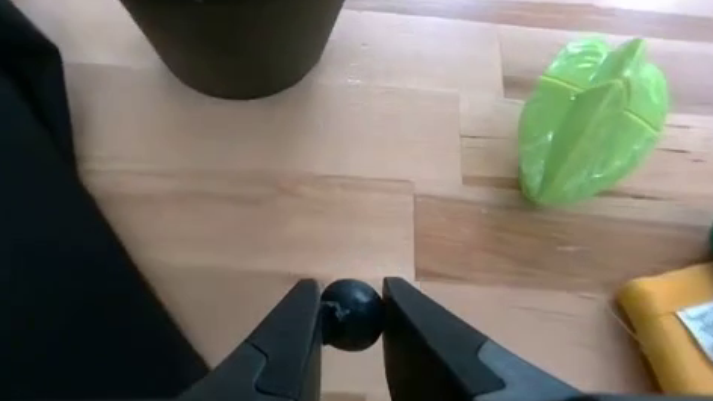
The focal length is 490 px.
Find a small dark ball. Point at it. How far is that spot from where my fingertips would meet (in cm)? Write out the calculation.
Where the fingertips would meet: pixel (357, 299), depth ≈ 10.9 cm
Small dark ball: pixel (349, 317), depth ≈ 10.2 cm
Forward = object depth - fingertip depth = 10.2 - 10.9 = -0.7 cm
Right of the fingertips ≈ -0.2 cm
Down from the fingertips ≈ 0.2 cm
Distance = √(forward² + right² + down²) = √((-0.7)² + (-0.2)² + 0.2²) = 0.8 cm
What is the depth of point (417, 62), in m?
0.235
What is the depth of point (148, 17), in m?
0.164
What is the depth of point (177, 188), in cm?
20.5
